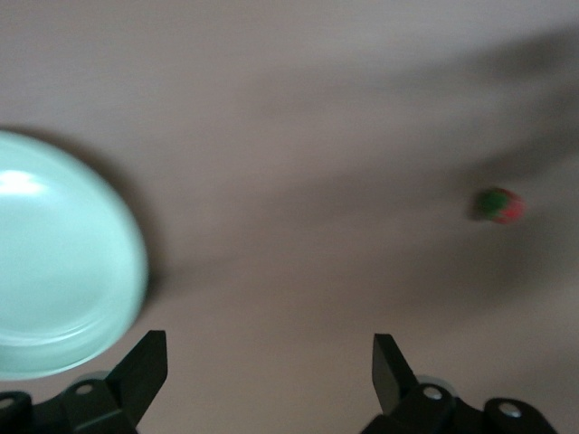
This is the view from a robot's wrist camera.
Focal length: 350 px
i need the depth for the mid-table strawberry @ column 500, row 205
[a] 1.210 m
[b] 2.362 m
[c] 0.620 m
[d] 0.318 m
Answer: d
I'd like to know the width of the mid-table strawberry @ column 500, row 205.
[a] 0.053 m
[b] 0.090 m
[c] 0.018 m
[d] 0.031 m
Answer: d
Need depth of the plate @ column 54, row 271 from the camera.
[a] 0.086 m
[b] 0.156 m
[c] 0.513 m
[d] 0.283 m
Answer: d
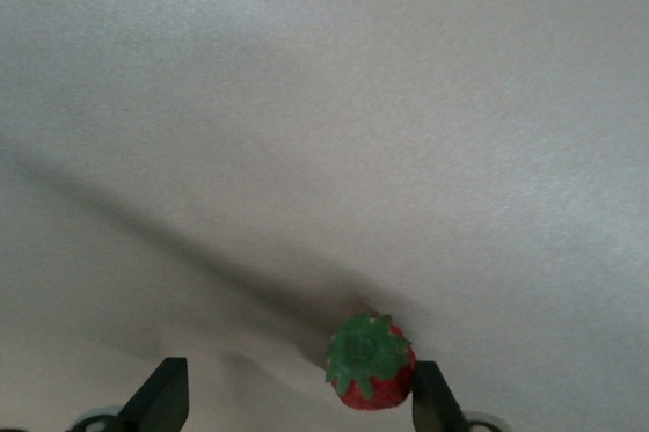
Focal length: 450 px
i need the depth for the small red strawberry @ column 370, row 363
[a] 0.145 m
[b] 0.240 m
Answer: a
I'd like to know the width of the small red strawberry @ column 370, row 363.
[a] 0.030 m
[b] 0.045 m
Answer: a
